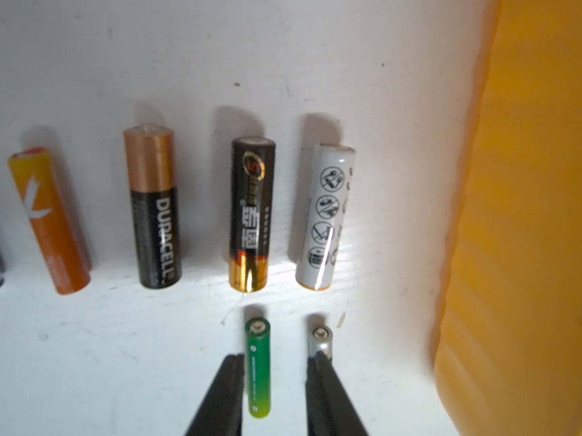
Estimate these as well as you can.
Operator: Next: overall length of the thin battery @ (153, 212).
Robot: roughly 0.048 metres
Operator: Tell me the distance between the thin battery @ (153, 212) and the green battery @ (256, 326).
Robot: roughly 0.061 metres
Operator: Please report the distance between the lens and the green battery @ (256, 326).
Robot: roughly 0.121 metres
